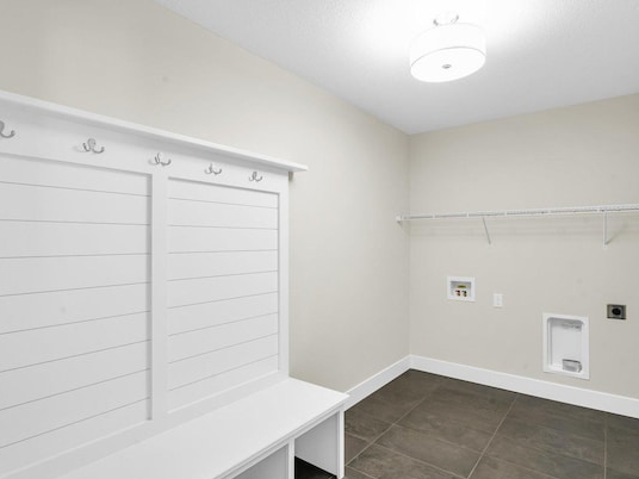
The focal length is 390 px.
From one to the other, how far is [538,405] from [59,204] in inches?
133

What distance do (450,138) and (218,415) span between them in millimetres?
3042

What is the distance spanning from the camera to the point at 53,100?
57.9 inches

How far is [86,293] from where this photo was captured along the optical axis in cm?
153

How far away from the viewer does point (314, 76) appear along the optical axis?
255cm

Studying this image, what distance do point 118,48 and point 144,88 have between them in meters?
0.18

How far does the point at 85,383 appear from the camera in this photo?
151 cm

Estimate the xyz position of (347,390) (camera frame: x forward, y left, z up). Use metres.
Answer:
(2.96, -0.21, -1.14)

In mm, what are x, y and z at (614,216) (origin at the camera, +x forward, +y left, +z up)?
(2843, -2189, 173)

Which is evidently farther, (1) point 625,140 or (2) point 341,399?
(1) point 625,140

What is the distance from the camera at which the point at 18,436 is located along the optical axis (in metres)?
1.35

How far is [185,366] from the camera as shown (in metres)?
1.85

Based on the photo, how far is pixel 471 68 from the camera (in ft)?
6.22

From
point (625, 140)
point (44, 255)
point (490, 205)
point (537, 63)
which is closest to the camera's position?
point (44, 255)

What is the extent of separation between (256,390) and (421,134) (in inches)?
112

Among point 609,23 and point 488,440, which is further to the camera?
point 488,440

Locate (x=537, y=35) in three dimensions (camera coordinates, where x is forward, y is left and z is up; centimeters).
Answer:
(199, -113, 106)

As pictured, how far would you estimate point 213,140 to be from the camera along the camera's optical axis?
2044 mm

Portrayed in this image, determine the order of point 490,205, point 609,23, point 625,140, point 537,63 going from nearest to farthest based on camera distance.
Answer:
point 609,23, point 537,63, point 625,140, point 490,205

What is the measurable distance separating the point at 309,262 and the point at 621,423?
2451 millimetres

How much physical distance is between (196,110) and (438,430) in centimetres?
249

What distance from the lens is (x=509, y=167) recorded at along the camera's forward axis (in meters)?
3.32

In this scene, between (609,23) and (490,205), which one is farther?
(490,205)
